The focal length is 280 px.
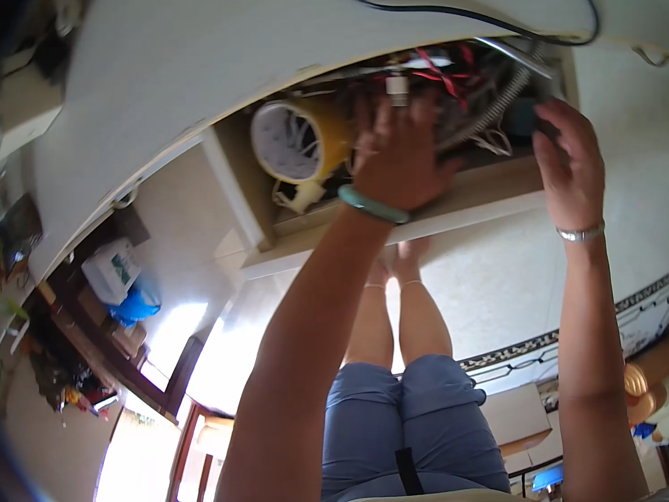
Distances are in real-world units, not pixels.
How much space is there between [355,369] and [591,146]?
49.6 cm

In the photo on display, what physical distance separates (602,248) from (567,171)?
79mm

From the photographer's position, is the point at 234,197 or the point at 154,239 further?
the point at 154,239

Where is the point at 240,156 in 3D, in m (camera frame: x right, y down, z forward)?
(-0.101, -0.096, 0.267)

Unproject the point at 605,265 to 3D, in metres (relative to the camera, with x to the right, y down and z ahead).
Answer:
(0.239, 0.017, 0.160)

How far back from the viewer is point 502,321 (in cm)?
87.1

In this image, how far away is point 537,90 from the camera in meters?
0.218

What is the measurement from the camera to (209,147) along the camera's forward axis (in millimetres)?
257

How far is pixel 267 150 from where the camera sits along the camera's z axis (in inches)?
10.80

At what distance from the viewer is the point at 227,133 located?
0.831ft

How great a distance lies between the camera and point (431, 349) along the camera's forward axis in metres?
0.552

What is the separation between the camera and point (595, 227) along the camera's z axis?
0.503 ft

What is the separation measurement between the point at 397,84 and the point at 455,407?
490 millimetres

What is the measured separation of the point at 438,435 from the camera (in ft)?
1.181

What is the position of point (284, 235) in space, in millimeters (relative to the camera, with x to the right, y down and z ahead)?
(-60, -18, 331)

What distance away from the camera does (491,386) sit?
3.761 ft

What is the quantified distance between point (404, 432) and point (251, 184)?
1.563 ft

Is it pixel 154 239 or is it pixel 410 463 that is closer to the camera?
pixel 410 463

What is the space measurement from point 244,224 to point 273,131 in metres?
0.108

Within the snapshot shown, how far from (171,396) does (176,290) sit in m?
0.464
